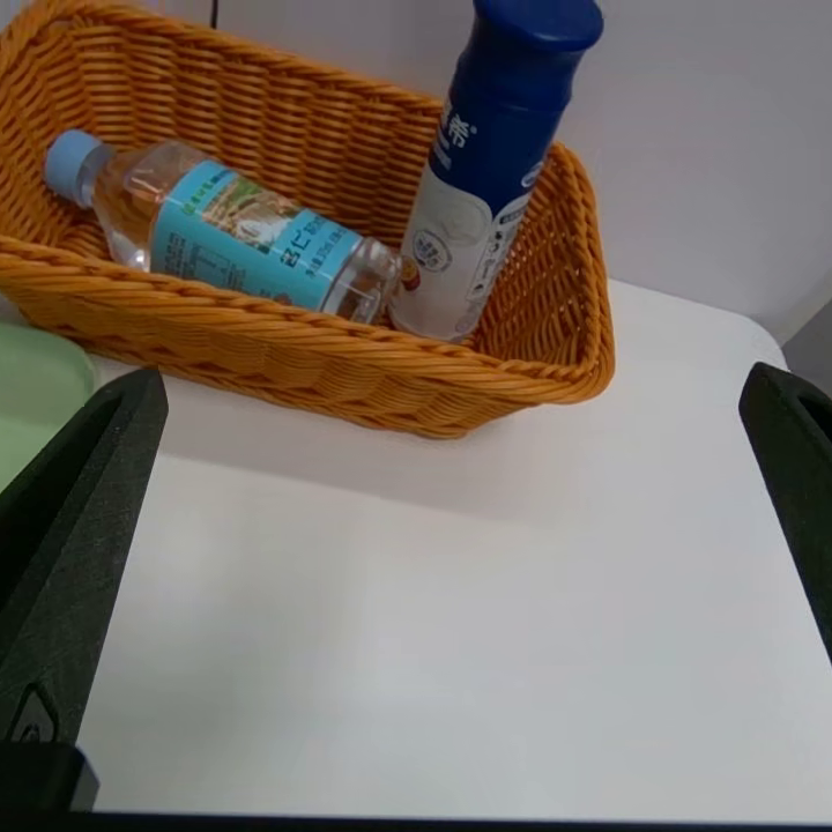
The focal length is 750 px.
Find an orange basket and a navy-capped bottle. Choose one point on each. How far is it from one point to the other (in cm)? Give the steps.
Orange basket: at (99, 67), depth: about 38.6 cm
Navy-capped bottle: at (532, 38), depth: about 25.8 cm
Gap across the image: about 20.5 cm
Depth gap = 38.6 - 25.8 = 12.8 cm
Distance = sqrt(gap across the image^2 + depth gap^2) = sqrt(20.5^2 + 12.8^2) = 24.2 cm
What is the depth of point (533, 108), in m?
0.28
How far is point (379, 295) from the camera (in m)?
0.35
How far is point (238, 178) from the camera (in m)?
0.35
